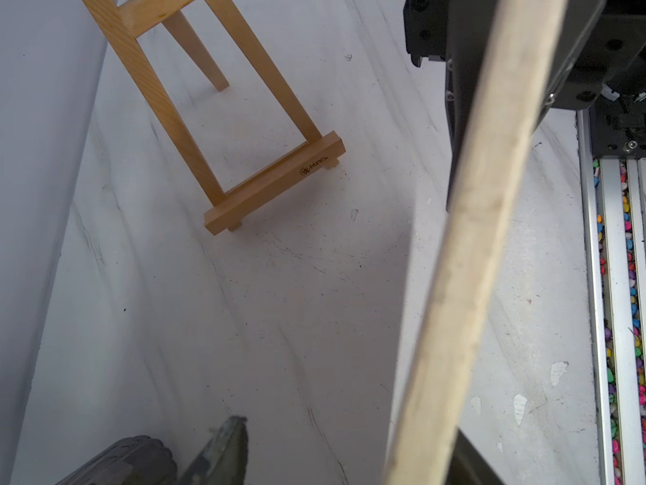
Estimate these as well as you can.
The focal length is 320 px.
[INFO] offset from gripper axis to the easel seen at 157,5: Left: 15.1 centimeters and up: 13.8 centimeters.
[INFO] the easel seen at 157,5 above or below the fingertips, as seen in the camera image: Above.
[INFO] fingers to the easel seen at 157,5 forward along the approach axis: 25.6 centimeters.
